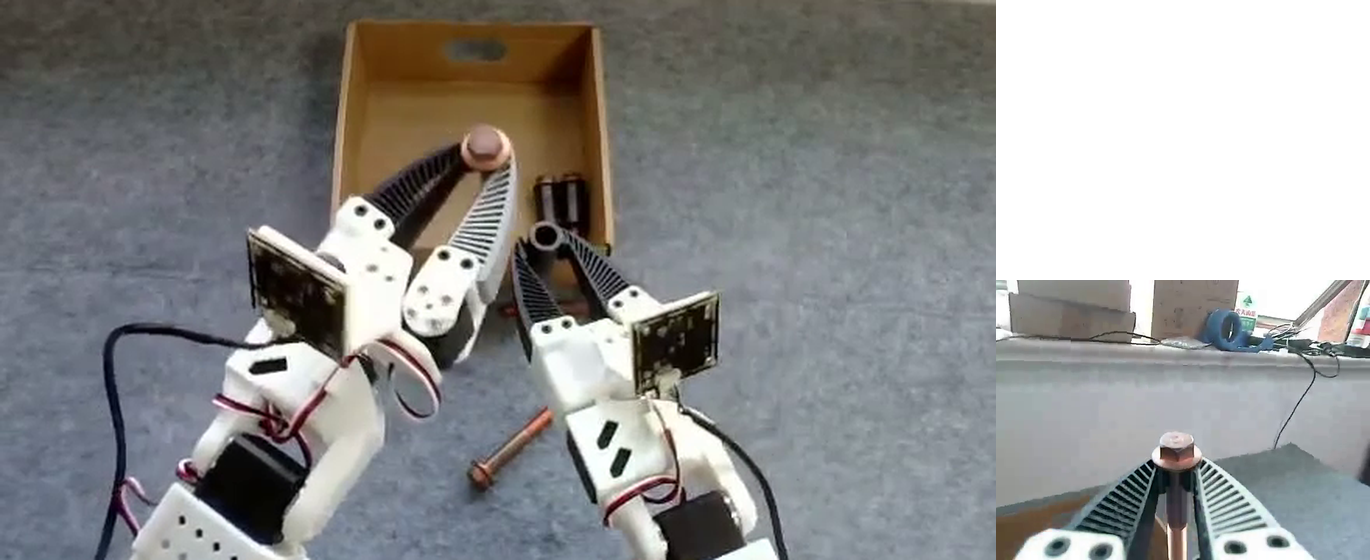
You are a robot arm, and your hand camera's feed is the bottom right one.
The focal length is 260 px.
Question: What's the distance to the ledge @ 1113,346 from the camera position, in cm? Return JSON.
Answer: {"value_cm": 40.3}

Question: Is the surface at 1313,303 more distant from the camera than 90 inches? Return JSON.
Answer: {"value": false}

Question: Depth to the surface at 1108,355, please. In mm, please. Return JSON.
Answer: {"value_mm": 405}

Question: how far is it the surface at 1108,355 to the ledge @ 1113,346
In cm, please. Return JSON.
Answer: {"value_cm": 1.6}

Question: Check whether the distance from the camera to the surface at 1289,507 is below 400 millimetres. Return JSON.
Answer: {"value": false}

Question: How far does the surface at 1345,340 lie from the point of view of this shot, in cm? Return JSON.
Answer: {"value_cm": 91.0}

